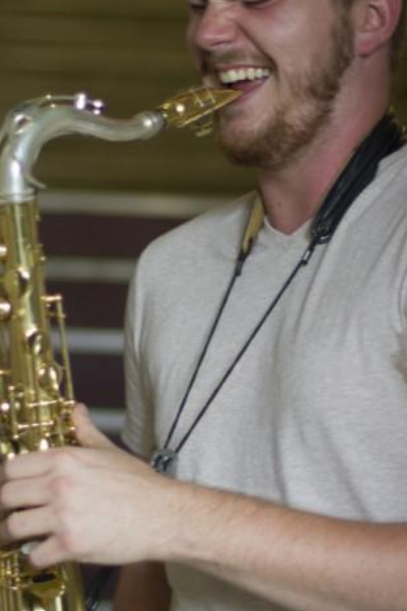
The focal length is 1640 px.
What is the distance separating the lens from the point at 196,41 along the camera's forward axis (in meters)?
2.10

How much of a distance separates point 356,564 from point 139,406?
2.29 feet

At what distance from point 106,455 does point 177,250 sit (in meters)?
0.65

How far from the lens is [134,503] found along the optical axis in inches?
64.7

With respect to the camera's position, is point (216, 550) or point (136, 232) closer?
point (216, 550)

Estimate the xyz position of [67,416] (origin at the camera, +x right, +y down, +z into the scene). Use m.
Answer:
(-0.16, 0.13, 1.94)

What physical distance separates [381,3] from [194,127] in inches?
12.2

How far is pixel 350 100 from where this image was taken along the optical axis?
2.11 meters

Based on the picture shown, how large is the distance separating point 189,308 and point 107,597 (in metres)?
1.64

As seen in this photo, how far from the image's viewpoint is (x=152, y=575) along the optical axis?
2.25 m

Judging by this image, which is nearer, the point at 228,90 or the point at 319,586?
the point at 319,586

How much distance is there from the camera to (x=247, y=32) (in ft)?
6.80

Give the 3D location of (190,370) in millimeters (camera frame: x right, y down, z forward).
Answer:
(-17, 85, 2118)

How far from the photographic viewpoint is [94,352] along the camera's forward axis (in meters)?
4.41

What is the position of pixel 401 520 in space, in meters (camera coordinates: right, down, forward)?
(0.22, 0.24, 1.84)

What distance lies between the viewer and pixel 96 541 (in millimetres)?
1632

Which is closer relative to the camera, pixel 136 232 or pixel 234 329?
pixel 234 329

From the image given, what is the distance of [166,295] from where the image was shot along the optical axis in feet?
7.31

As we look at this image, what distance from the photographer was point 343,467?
6.10 feet

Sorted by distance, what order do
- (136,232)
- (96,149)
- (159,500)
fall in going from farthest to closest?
(96,149)
(136,232)
(159,500)

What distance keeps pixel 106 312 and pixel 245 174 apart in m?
1.58

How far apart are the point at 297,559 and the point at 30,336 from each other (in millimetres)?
485

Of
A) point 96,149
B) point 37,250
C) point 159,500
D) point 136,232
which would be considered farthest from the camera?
point 96,149
